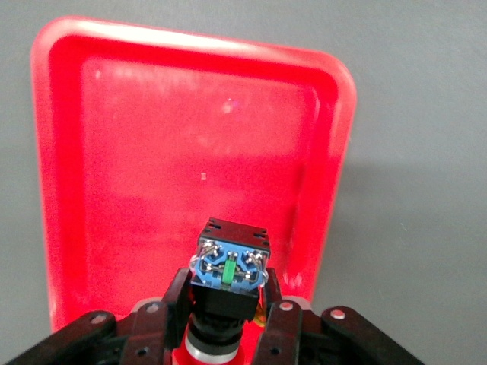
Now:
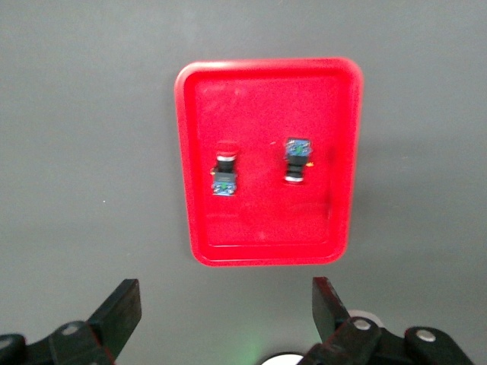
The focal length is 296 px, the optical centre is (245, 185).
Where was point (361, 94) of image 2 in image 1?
[354, 121]
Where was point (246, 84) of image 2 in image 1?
[167, 75]
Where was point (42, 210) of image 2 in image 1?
out of view
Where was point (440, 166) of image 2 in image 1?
[457, 248]
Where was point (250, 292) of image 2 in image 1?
out of view
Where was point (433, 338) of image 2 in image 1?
on the gripper
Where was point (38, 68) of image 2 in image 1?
out of view
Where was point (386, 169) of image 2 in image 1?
[377, 242]
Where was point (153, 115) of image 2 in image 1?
[2, 102]
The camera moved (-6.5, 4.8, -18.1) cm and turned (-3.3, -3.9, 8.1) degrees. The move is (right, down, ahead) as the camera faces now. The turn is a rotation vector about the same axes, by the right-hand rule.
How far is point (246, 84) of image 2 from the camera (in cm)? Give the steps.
In image 1: (167, 75)
Lens distortion: small
With the camera's turn undone = (167, 75) rotated by (3.3, 3.9, -8.1) degrees = (171, 68)
Disparity in x = 171 − 246 = -75 px
Pixels from centre = 171 − 245 = -74 px
Depth = (focal length × move right − pixels from centre × move ahead) / disparity = (296 × (-6.5) − (-74) × (-18.1)) / (-75) = (-1924 − 1339.4) / (-75) = -3263.4 / (-75) = 43.5 cm
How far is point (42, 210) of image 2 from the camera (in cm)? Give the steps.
In image 1: out of view, so can't triangulate
Estimated depth ≈ 50.1 cm
